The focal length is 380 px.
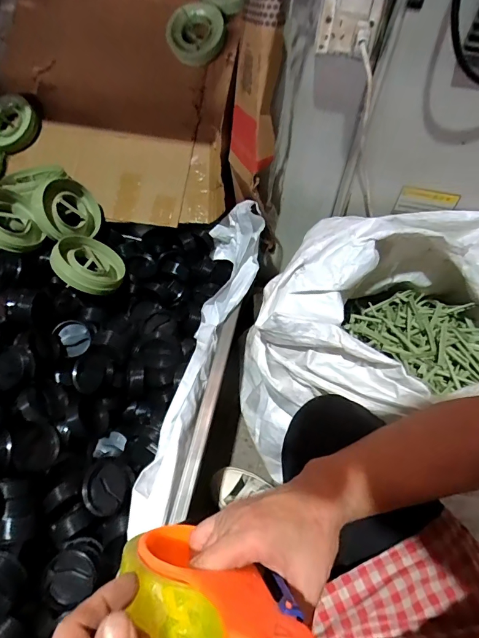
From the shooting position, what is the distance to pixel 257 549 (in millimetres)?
241

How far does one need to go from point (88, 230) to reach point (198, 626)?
0.779 meters

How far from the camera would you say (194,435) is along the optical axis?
22.11 inches

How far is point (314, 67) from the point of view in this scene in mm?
588

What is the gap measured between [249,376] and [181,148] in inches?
20.23

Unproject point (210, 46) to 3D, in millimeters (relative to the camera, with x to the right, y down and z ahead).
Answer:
(-65, -603, 843)

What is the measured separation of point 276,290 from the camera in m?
0.541

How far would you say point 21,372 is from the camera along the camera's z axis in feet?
1.839

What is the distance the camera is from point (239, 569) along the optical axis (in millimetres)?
239

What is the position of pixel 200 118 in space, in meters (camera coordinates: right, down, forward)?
(-0.088, -0.452, 0.855)

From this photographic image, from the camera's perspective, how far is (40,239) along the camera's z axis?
769 mm

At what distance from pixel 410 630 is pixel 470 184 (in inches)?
24.51

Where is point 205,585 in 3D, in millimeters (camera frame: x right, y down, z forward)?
(-20, 153, 218)

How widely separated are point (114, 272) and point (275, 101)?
43.5cm

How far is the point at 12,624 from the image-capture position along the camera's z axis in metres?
0.441

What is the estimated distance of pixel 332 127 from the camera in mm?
669

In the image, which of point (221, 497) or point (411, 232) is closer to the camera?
point (411, 232)

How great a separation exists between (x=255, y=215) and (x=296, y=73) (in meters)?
0.235

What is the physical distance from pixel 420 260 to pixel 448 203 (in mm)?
110

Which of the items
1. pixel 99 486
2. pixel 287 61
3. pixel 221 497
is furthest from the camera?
pixel 221 497

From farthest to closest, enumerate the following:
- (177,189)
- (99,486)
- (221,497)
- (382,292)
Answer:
(177,189)
(382,292)
(221,497)
(99,486)

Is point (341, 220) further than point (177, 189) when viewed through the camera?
No

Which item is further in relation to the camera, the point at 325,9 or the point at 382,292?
the point at 382,292
